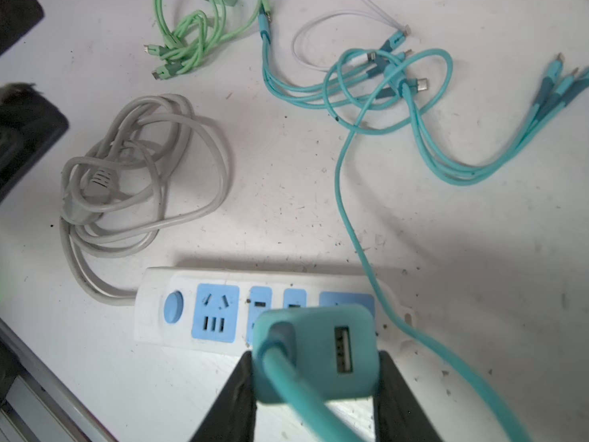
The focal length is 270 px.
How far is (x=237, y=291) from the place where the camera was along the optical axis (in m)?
0.19

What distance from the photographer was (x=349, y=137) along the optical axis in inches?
8.33

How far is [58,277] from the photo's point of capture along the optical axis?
29.1 centimetres

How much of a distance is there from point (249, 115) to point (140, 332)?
18.7cm

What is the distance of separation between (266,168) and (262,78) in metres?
0.09

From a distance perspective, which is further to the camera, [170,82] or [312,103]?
[170,82]

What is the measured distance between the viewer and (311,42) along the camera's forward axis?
24.5 cm

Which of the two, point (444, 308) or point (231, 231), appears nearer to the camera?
point (444, 308)

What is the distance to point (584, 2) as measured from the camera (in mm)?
171

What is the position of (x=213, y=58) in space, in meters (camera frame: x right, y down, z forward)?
(-0.084, -0.159, 0.282)

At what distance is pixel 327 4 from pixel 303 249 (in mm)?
218

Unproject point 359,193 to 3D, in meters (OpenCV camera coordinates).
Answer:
(0.050, -0.020, 0.202)

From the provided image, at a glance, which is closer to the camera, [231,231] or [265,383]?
[265,383]

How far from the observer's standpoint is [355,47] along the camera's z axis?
227 mm

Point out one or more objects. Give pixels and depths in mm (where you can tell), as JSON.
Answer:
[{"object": "teal plug", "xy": [315, 348], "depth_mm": 85}, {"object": "teal cable", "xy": [344, 214]}]

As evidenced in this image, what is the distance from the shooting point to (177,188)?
26.2 centimetres

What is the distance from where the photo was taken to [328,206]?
208 millimetres

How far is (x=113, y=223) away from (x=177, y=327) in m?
0.14
